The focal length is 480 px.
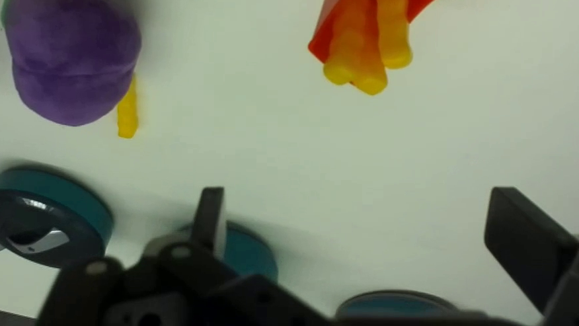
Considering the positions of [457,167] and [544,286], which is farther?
[457,167]

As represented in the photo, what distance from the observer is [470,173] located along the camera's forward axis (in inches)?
13.32

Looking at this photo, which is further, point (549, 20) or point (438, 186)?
point (438, 186)

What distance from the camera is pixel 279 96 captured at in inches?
11.96

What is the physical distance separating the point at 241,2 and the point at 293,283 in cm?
30.0

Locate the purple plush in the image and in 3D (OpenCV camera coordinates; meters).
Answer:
(72, 47), at (-0.105, -0.056, 0.227)

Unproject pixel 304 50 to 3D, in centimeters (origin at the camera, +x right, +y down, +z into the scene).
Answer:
(0.8, -6.5, 27.7)

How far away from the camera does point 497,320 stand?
10.0 cm

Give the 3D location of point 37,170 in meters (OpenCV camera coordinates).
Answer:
(-0.204, 0.006, 0.382)

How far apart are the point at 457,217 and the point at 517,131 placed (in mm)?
92

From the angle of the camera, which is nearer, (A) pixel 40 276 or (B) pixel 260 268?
(B) pixel 260 268

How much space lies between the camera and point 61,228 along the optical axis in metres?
0.389

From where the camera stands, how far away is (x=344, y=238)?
41.2cm

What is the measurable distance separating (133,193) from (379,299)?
0.817 feet

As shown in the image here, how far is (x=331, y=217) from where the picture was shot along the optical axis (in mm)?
392

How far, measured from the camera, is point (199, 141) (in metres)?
0.342

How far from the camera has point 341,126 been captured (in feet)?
1.044

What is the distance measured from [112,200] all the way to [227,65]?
185mm
